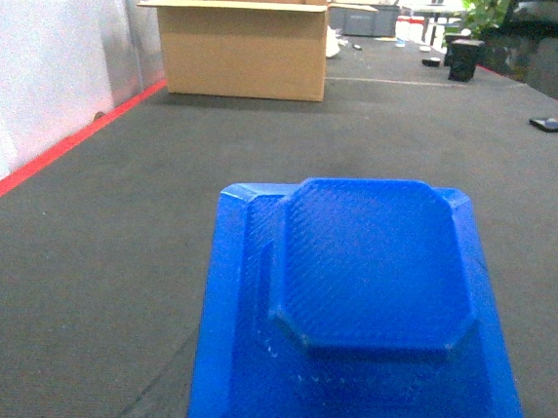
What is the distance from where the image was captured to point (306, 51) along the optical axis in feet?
3.524

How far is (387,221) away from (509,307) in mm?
421

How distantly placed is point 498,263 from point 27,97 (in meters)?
0.831

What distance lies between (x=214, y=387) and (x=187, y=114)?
101.4cm

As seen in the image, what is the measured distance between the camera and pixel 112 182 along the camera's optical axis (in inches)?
26.32

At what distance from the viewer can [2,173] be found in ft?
2.294

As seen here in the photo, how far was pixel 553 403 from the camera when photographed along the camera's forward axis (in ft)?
1.021

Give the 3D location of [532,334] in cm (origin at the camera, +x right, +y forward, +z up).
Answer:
(25.0, 37.5, -12.5)

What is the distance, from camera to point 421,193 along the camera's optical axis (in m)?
0.071

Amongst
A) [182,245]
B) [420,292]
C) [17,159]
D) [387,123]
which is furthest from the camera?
[387,123]

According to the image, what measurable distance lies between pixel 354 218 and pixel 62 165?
0.776m

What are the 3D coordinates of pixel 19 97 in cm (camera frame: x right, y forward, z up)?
(-46.4, 72.7, 19.9)

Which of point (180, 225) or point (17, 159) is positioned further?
point (17, 159)

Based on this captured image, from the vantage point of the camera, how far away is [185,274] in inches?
17.98

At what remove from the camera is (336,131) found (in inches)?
36.40

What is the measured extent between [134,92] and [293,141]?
23.27 inches

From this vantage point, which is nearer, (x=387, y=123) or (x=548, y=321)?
(x=548, y=321)

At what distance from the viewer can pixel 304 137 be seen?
2.881ft

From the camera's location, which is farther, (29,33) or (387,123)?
(387,123)

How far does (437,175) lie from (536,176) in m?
0.190

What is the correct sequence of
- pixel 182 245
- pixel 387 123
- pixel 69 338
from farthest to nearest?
pixel 387 123 → pixel 182 245 → pixel 69 338

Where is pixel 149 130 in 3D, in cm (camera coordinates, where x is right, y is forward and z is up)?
(-29.0, 90.6, 17.8)

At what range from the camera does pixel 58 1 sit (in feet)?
2.696
